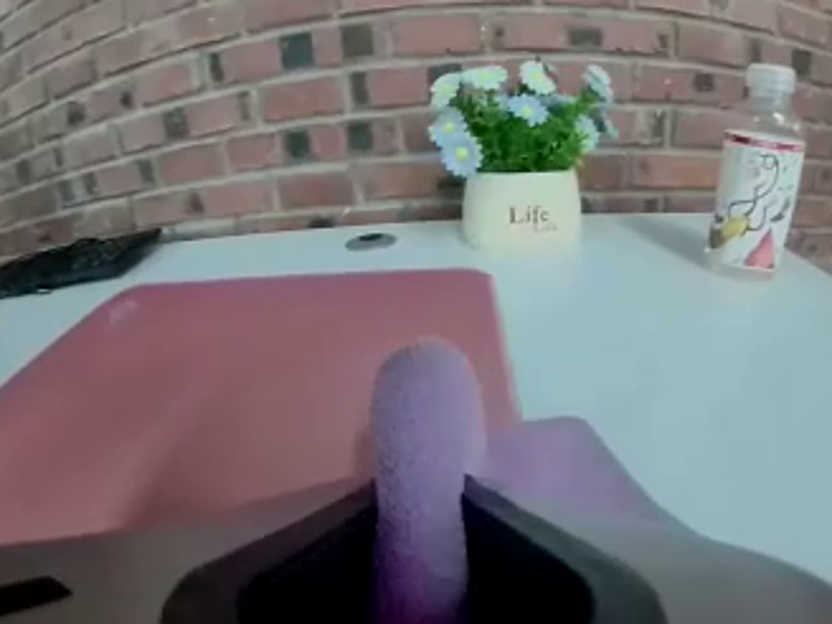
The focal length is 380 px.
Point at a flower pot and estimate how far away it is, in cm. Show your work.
Location: (513, 214)
Endpoints: (462, 214), (578, 210)
Apparent size = √((578 − 462)² + (214 − 210)²) = 116 px
Actual size ≈ 11.7 cm
Distance from the camera = focal length × actual size / apparent size = 380 × 11.7 / 116 = 38.3 cm
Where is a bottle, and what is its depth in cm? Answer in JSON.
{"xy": [762, 158], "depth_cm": 23.9}
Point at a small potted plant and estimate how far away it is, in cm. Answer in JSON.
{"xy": [518, 145], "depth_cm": 32.8}
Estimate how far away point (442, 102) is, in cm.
31.1
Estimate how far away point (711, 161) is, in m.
0.465
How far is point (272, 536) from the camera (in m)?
0.067
